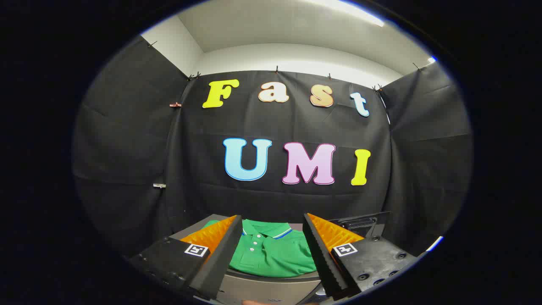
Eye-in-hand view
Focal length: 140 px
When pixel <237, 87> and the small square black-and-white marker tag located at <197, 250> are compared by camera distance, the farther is pixel <237, 87>.
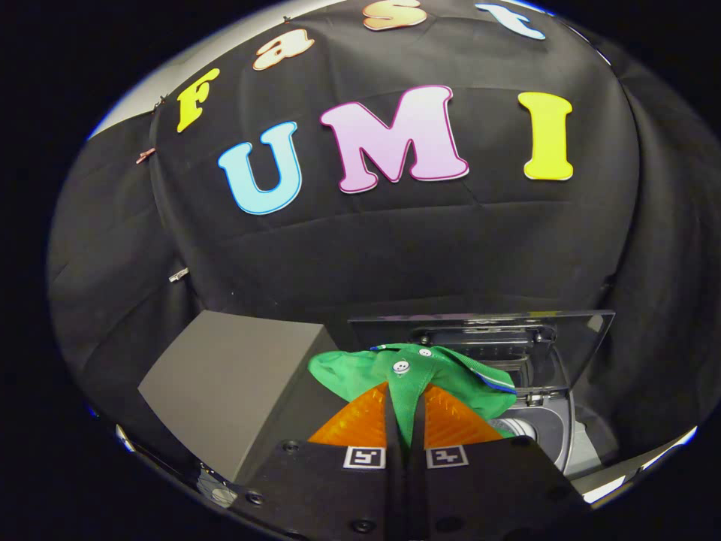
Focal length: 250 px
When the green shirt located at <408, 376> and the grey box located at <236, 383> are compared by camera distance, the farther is the grey box.
